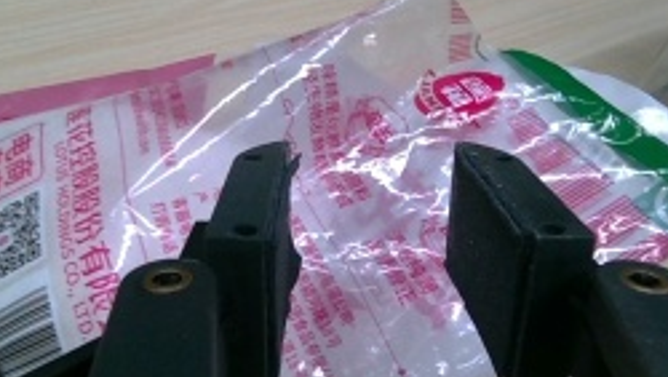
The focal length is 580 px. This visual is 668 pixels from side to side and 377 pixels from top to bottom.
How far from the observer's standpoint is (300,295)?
0.459 ft

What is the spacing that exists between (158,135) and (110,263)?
0.120ft

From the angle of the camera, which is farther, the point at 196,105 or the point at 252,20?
the point at 252,20

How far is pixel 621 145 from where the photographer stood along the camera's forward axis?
16.4 centimetres

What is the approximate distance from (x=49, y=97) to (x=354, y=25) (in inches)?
4.05

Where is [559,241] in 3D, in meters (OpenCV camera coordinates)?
(0.030, 0.007, 0.077)

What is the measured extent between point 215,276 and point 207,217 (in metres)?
0.07

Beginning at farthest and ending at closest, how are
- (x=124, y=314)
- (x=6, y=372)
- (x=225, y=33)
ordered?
(x=225, y=33), (x=6, y=372), (x=124, y=314)

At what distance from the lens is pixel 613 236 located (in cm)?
14.8

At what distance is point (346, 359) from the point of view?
136 millimetres

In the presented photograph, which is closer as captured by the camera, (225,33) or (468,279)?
(468,279)

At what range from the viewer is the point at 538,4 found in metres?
0.31

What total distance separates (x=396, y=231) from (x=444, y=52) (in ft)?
0.22

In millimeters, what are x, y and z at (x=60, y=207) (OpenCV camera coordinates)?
(-68, 5, 144)

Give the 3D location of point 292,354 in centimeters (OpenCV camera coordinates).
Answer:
(-1.0, 3.9, 13.6)

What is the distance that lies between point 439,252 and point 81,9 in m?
0.20

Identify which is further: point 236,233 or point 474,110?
point 474,110

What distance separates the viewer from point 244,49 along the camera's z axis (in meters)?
0.26

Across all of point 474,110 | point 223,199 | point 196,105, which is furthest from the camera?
point 474,110

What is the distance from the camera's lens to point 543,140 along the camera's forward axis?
169mm

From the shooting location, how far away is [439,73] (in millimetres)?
187

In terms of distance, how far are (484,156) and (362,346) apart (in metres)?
0.06

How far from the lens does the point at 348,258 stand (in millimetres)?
146
